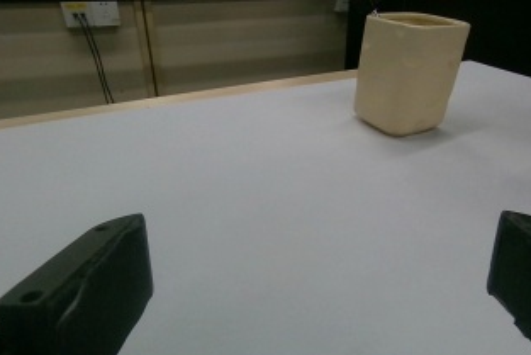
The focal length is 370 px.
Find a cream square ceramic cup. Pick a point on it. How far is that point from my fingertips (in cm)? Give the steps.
Where the fingertips would meet: at (315, 228), depth: about 11.4 cm
Cream square ceramic cup: at (414, 43), depth: about 33.3 cm
Forward = object depth - fingertip depth = 33.3 - 11.4 = 21.9 cm
Right of the fingertips: about 10.9 cm
Down from the fingertips: about -15.3 cm
Total distance = sqrt(forward^2 + right^2 + down^2) = sqrt(21.9^2 + 10.9^2 + (-15.3)^2) = 28.9 cm
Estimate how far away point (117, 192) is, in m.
0.286
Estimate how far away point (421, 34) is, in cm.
32.8
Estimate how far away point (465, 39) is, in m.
0.357
